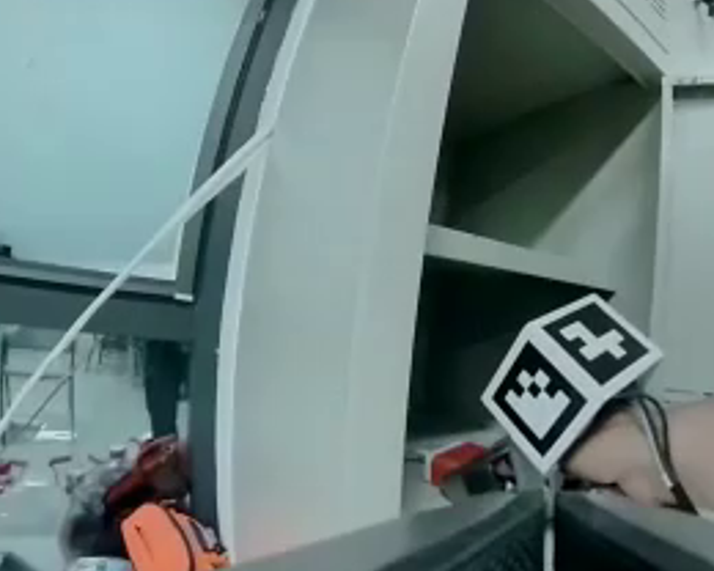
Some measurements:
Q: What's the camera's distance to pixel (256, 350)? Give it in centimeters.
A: around 42.4cm
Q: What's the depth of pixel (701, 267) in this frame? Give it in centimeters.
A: around 27.8cm
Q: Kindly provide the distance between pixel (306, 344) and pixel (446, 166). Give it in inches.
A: around 20.1in
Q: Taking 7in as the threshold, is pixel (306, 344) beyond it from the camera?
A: yes
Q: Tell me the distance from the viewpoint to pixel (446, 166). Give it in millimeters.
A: around 687mm
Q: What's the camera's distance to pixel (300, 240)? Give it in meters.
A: around 0.318m
